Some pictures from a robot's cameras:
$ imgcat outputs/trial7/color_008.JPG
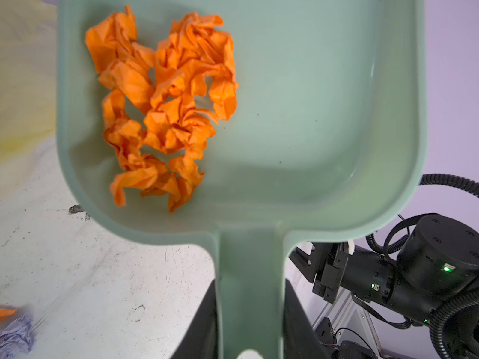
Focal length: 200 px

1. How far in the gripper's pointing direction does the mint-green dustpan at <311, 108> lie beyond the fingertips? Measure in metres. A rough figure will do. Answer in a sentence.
Counting only the direction the gripper points, the mint-green dustpan at <311, 108> is ahead of the jaw tips by 0.04 meters.
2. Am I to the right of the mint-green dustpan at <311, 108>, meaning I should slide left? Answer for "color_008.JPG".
No
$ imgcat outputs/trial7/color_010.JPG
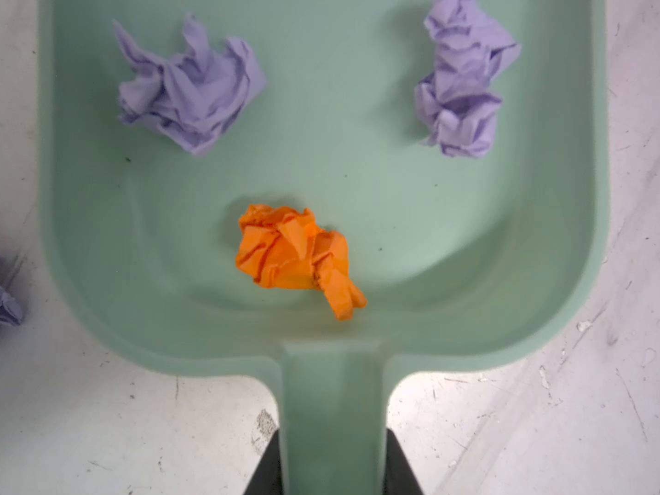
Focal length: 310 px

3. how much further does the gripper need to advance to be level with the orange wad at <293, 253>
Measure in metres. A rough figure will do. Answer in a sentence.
Measured along the approach axis, the fingertips are short of the orange wad at <293, 253> by 0.03 meters.
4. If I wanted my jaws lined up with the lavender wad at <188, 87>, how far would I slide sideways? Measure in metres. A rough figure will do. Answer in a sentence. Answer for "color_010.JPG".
The lateral move that lines the hand up with the lavender wad at <188, 87> is 0.04 meters to the left.
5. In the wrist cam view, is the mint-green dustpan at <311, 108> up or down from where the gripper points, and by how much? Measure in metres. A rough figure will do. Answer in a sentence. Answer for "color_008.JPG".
The TCP, moving up or down in the tool frame to center on the mint-green dustpan at <311, 108>, needs to go 0.07 meters up.
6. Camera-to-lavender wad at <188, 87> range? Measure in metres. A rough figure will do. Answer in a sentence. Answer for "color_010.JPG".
From the lens, the lavender wad at <188, 87> is about 0.09 meters away.
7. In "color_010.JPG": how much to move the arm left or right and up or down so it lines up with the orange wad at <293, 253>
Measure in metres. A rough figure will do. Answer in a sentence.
Aligning the claw with the orange wad at <293, 253> in the end effector's frame takes 0.01 meters to the left and 0.05 meters up.
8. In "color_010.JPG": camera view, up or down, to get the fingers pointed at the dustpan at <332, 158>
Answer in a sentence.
In the gripper's camera frame, the direction toward the dustpan at <332, 158> is up.
